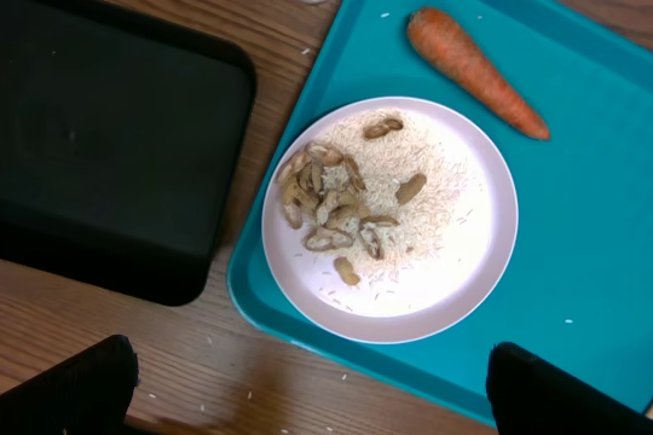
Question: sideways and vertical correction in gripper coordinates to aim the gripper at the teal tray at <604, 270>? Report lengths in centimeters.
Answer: The sideways and vertical offset from the gripper's axis to the teal tray at <604, 270> is 23.4 cm to the right and 10.3 cm down.

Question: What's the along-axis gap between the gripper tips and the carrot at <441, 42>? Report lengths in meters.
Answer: The carrot at <441, 42>: 0.204 m.

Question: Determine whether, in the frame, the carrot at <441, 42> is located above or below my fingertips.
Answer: The carrot at <441, 42> appears above the fingertips in the frame.

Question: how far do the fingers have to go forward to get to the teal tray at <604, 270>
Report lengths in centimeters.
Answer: About 19.3 cm, forward only.

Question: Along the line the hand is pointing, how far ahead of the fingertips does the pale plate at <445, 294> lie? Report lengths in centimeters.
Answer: Approximately 18.4 cm.

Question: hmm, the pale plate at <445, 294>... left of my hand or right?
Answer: Right, that's it.

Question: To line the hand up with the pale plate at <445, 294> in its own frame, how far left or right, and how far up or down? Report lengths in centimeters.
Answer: The gripper should go 10.6 cm to the right and 12.0 cm down.

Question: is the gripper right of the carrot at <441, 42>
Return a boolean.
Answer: False

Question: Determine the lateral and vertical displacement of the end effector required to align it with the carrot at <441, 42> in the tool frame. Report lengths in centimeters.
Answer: The in-plane displacement from the gripper axis to the carrot at <441, 42> amounts to 8.3 cm to the right and 6.3 cm up.

